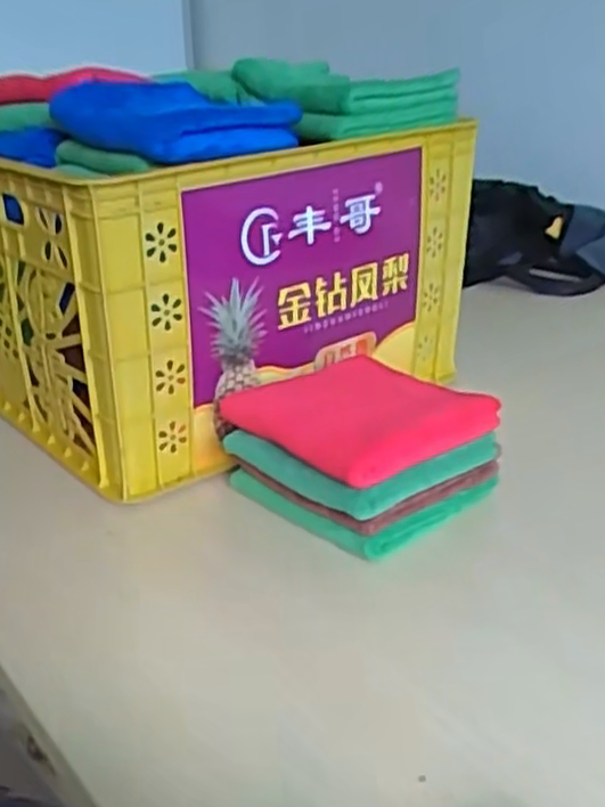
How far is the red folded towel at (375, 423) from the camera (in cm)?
70.6
